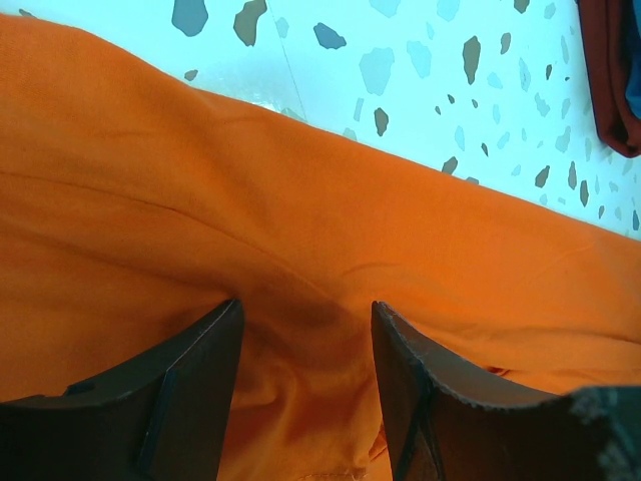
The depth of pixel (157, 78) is 5 in.
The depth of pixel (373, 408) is 7 in.
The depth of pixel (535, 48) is 9 in.
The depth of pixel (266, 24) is 6 in.
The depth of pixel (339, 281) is 7 in.
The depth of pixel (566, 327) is 11 in.
